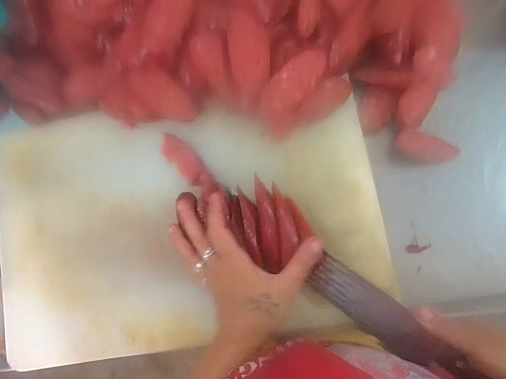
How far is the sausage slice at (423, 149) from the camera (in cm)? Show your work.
Endpoints: (397, 134), (456, 157)
Real size ≈ 6.9 cm
Size in pixels = sqrt((456 - 397)^2 + (157 - 134)^2) = 63 px
Focal length ≈ 370 px
Distance = focal length * real size / size in pixels = 370 * 6.9 / 63 = 40.5 cm
